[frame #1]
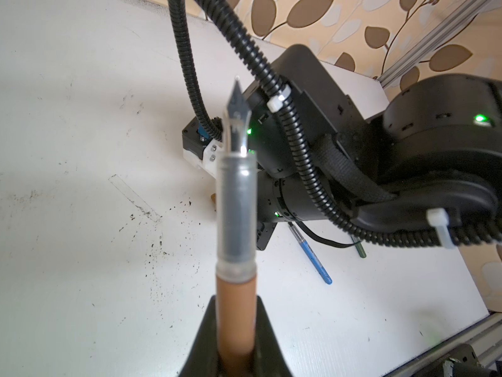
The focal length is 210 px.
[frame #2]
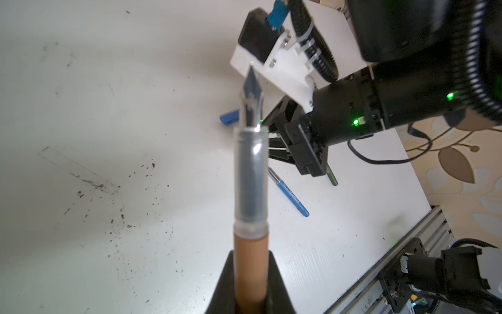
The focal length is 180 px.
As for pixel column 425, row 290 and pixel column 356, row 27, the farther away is pixel column 425, row 290.
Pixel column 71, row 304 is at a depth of 179 mm.
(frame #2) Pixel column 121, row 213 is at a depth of 216 mm.
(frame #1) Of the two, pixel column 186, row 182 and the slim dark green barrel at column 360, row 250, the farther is the slim dark green barrel at column 360, row 250.
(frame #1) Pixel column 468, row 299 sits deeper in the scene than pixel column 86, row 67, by 229 mm.
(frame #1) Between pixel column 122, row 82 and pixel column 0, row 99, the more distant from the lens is pixel column 122, row 82.
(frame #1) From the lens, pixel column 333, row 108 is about 135 mm away.
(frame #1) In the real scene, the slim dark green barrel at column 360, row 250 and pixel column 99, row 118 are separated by 503 mm, point to point.
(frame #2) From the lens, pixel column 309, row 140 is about 168 mm away.
